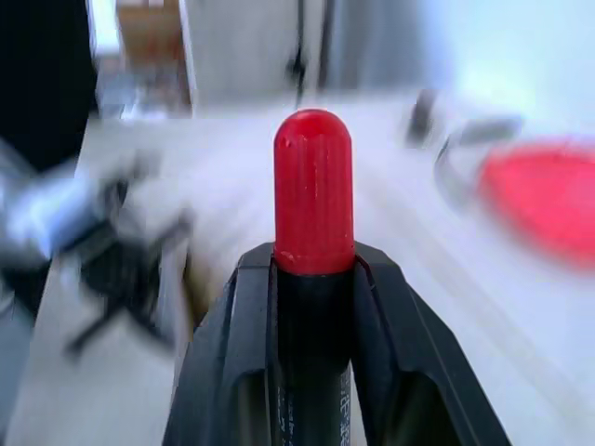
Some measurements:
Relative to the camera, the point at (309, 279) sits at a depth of eight centimetres.
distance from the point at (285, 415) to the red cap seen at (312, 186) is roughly six centimetres
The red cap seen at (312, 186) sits eight centimetres from the camera.
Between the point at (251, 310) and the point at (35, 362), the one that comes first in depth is the point at (251, 310).
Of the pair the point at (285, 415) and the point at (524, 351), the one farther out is the point at (524, 351).
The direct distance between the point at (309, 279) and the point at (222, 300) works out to two centimetres.
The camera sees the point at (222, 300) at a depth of seven centimetres.
